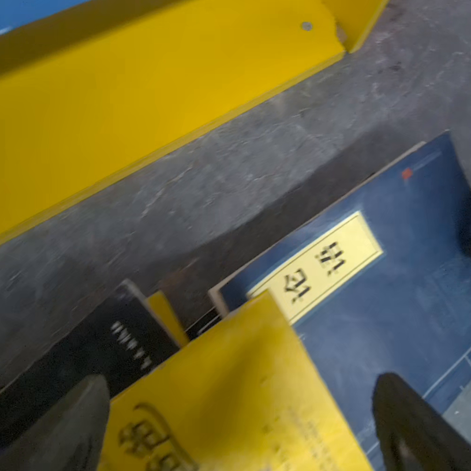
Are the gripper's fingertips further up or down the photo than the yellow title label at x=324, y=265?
Down.
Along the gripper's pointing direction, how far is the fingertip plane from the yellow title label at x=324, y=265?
4.0 inches.
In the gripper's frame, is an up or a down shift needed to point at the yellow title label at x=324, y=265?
Down.
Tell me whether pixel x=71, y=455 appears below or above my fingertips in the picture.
Below.
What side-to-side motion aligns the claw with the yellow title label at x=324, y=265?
2.3 inches right.
